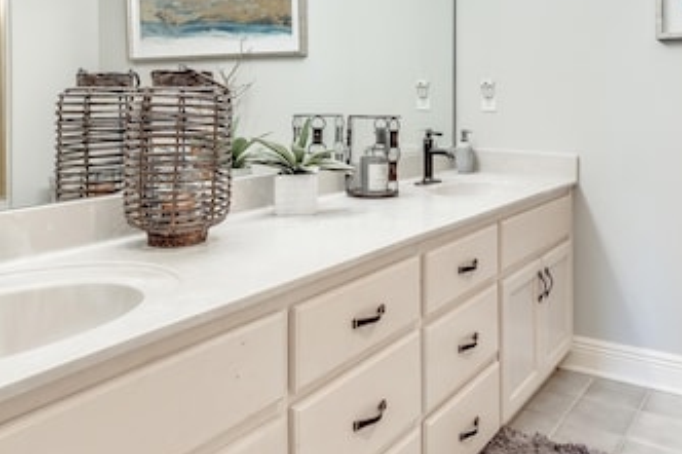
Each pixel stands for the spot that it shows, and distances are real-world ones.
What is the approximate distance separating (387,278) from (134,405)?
0.61 meters

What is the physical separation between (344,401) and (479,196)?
98 centimetres

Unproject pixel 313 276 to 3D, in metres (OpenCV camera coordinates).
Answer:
(-0.04, 0.08, 1.15)

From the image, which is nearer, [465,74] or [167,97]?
[167,97]

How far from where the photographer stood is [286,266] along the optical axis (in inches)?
47.0

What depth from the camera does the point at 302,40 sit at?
2.00m

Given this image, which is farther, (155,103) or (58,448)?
(155,103)

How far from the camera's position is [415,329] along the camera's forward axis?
1.48 metres

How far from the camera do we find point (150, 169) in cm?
134

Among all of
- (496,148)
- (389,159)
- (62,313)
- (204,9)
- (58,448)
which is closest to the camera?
(58,448)

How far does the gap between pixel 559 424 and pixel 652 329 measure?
0.56 metres

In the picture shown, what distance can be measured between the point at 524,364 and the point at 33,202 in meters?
1.50

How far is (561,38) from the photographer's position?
7.62 ft

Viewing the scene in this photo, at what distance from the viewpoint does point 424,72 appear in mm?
2505

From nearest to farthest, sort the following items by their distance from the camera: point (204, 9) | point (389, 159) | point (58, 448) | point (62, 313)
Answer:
point (58, 448)
point (62, 313)
point (204, 9)
point (389, 159)

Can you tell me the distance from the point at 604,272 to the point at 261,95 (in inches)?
58.5

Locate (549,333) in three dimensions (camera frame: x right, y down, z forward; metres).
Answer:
(0.76, 0.38, 2.23)

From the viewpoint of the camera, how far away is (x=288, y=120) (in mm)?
1962

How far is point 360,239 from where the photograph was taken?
1.40 metres

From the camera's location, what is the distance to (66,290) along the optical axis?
3.91 feet

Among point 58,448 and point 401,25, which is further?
point 401,25

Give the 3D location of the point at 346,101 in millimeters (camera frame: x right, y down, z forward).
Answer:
(25, -446, 2183)

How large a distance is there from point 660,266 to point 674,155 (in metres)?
0.42
